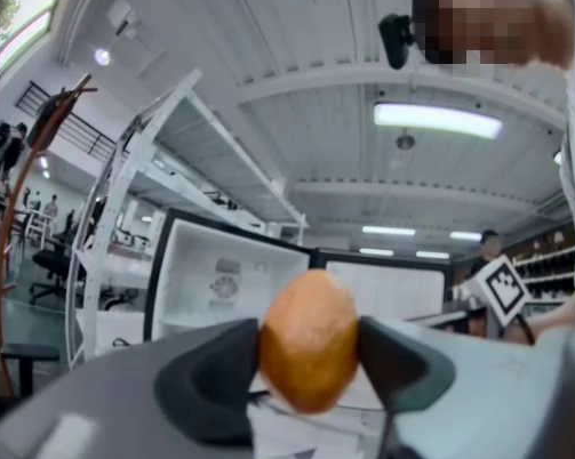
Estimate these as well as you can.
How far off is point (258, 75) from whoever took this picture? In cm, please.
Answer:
137.0 centimeters
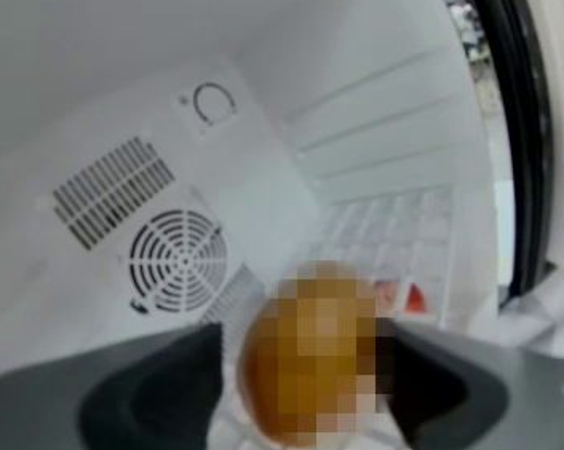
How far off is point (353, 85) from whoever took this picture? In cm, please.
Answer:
18.4 centimeters
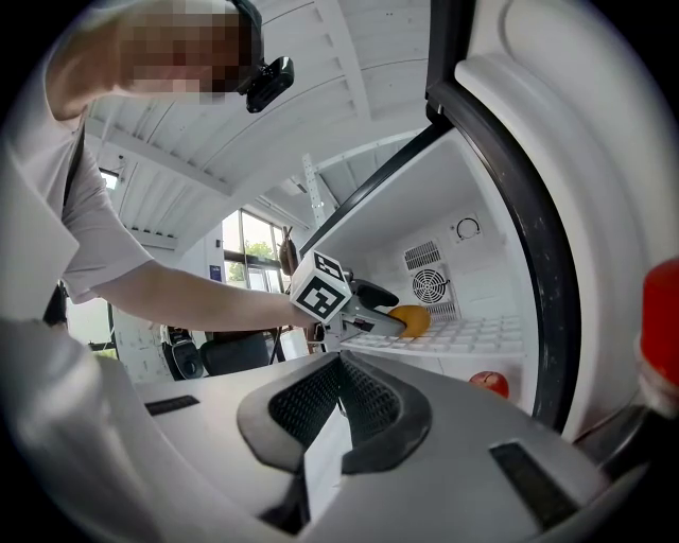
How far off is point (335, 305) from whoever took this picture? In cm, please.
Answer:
21.8 centimeters
